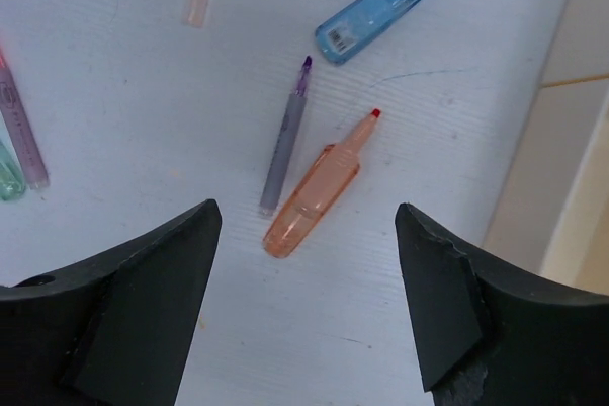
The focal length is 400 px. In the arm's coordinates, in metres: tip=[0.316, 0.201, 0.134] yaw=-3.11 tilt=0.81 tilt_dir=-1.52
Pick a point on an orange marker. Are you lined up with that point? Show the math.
Orange marker: at (316, 196)
Going straight down, the gripper lands at: (317, 181)
Error right in the picture ≈ 0.000 m
Error up in the picture ≈ -0.010 m
Picture right, in the arm's axes = (cos(yaw), sin(yaw)) = (cos(-3.11), sin(-3.11)) = (-1.000, -0.032)
Picture up, in the arm's axes = (-sin(yaw), cos(yaw)) = (0.032, -1.000)
Move = error right × picture right + error up × picture up = 0.000 × (-1.000, -0.032) + (-0.010) × (0.032, -1.000) = (0.000, 0.010) m
New position = tip + move = (0.316, 0.201) + (0.000, 0.010) = (0.316, 0.211) m
Length of the move = √(0.000² + 0.010²) = 0.010 m
Lined up (within 0.02 m)? 0.010 < 0.02, so yes
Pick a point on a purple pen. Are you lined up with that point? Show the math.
Purple pen: at (285, 137)
Going straight down, the gripper lands at: (317, 181)
Error right in the picture ≈ -0.021 m
Error up in the picture ≈ 0.029 m
Picture right, in the arm's axes = (cos(yaw), sin(yaw)) = (cos(-3.11), sin(-3.11)) = (-1.000, -0.032)
Picture up, in the arm's axes = (-sin(yaw), cos(yaw)) = (0.032, -1.000)
Move = error right × picture right + error up × picture up = -0.021 × (-1.000, -0.032) + 0.029 × (0.032, -1.000) = (0.022, -0.028) m
New position = tip + move = (0.316, 0.201) + (0.022, -0.028) = (0.338, 0.173) m
Length of the move = √(0.022² + (-0.028)²) = 0.036 m
Lined up (within 0.02 m)? 0.036 ≥ 0.02, so no
